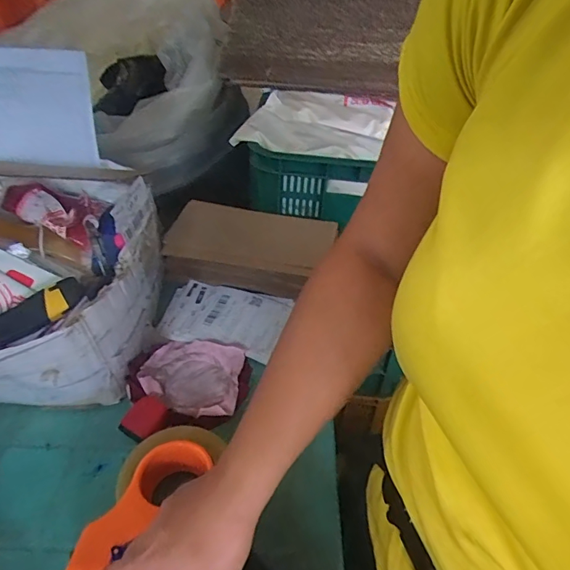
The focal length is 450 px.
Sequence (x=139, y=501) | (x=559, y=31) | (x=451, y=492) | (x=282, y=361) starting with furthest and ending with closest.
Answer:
(x=139, y=501)
(x=282, y=361)
(x=451, y=492)
(x=559, y=31)

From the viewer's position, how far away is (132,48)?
1.09 metres

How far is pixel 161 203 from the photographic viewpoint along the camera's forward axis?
94.4cm

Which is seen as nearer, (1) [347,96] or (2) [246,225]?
(2) [246,225]

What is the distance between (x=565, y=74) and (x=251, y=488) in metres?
0.30

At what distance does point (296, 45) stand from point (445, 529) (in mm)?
794

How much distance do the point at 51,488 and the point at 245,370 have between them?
259mm

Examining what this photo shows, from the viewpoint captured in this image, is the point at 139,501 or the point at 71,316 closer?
the point at 139,501

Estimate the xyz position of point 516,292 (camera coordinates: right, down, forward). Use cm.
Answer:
(8.8, 0.3, 17.2)

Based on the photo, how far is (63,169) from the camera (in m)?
0.70

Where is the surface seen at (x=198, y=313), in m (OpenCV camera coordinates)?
(-0.131, 0.043, 0.688)

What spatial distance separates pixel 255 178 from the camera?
75.8 centimetres

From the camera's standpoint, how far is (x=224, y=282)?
725mm

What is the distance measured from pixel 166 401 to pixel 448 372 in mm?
455

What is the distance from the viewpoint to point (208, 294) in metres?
0.71

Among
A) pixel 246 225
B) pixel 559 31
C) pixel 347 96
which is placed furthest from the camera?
pixel 347 96

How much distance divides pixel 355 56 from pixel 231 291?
49.2 centimetres

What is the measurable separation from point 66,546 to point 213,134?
760 millimetres

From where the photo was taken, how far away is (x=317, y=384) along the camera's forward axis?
338 mm

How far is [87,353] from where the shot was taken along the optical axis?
0.52 metres

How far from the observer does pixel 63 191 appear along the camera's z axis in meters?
0.67

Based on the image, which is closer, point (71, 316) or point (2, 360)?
point (2, 360)

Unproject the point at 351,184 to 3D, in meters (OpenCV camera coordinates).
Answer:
(0.103, -0.157, 0.705)
